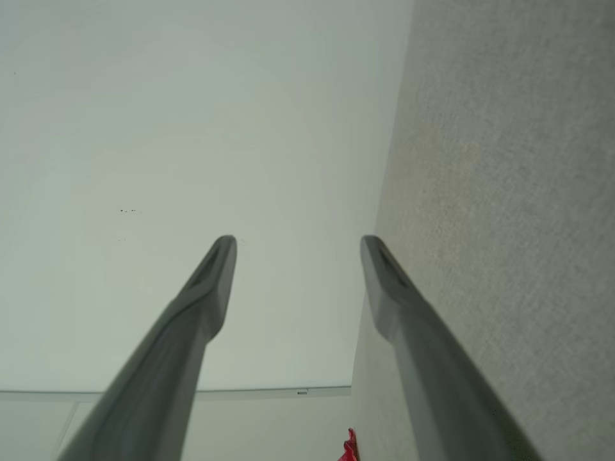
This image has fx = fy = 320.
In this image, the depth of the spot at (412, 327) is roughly 74 mm.
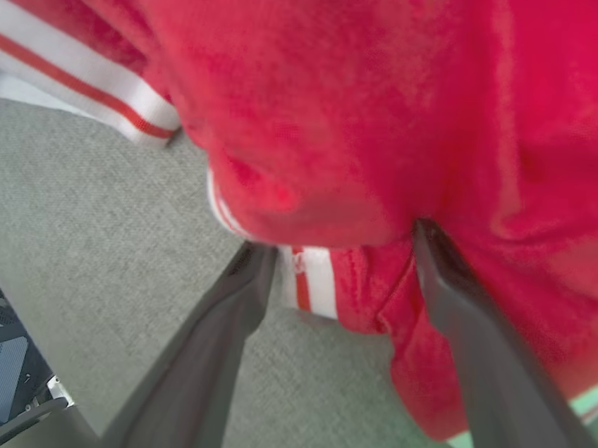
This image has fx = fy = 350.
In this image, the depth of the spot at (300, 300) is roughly 98 mm.
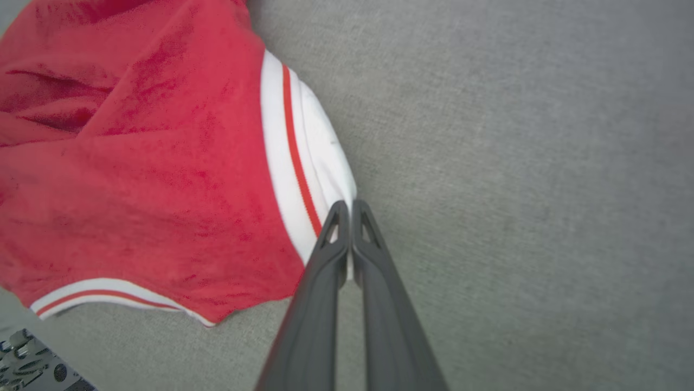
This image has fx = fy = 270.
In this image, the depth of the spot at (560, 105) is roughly 146 mm.
